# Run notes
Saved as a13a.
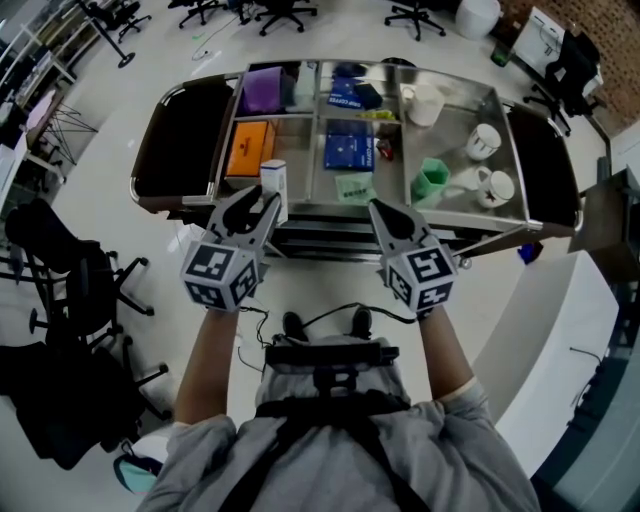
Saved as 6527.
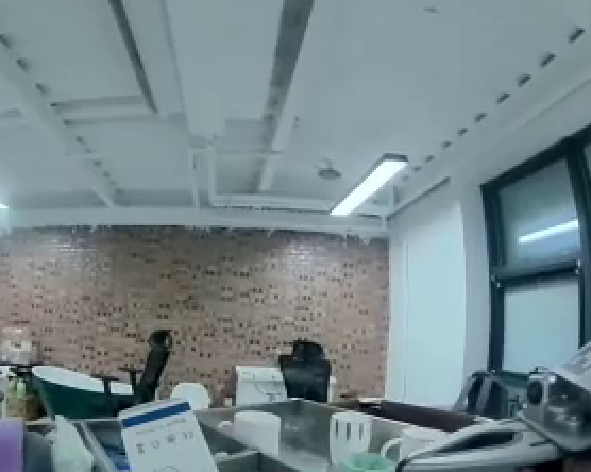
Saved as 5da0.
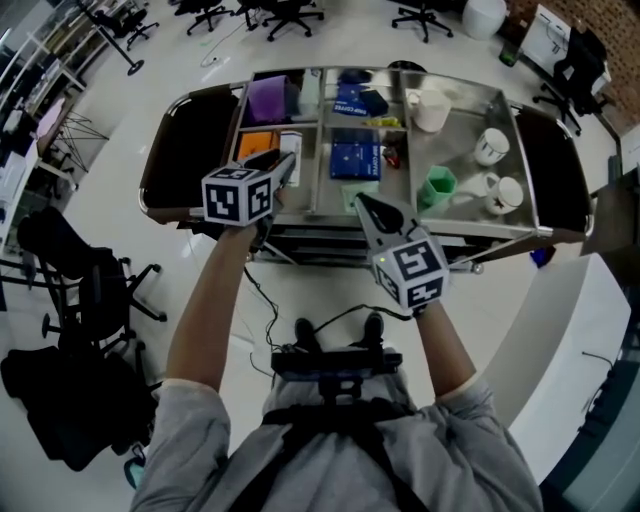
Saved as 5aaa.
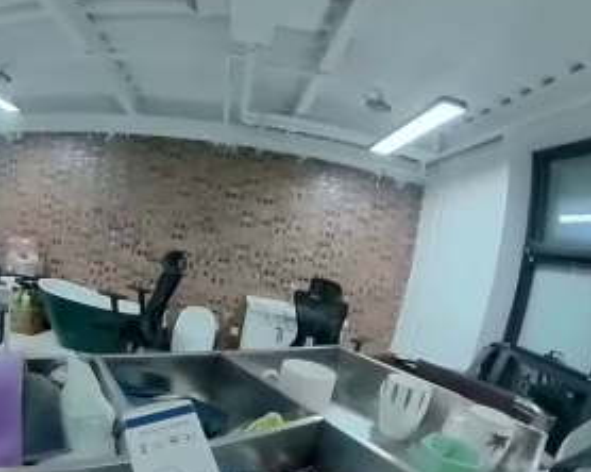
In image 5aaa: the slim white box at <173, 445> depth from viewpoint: 0.3 feet
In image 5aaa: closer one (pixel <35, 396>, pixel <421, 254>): pixel <35, 396>
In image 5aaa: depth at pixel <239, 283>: 12.2 feet
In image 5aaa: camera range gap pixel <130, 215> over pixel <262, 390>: 10.0 feet
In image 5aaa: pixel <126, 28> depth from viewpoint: 7.3 feet
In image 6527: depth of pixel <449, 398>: 9.6 feet
